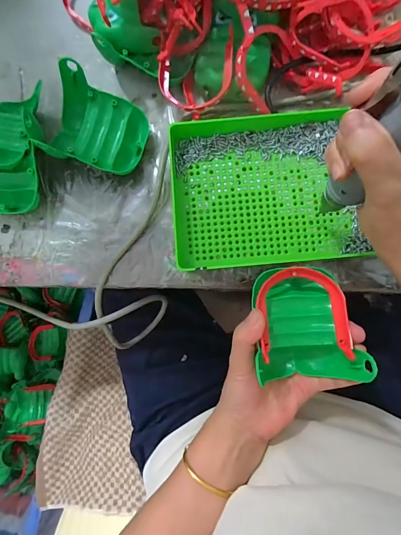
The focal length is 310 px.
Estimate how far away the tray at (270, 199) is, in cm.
32.0
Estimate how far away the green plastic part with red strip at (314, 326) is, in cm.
27.0
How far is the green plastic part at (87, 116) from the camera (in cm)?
31.8
